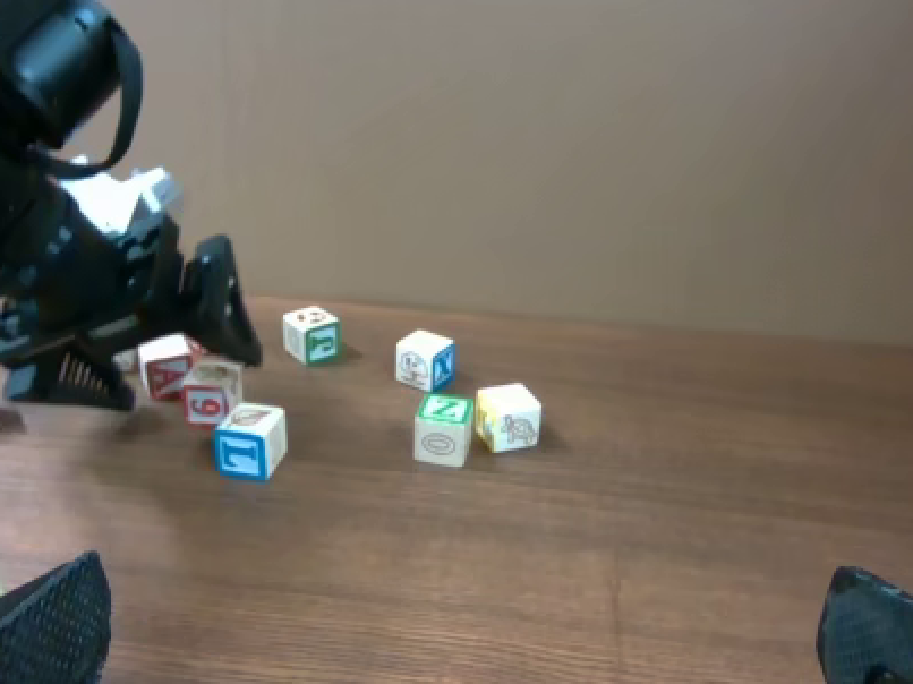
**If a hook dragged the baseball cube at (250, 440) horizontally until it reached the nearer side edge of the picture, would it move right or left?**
left

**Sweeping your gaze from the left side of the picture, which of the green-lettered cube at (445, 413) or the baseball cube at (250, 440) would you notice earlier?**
the baseball cube

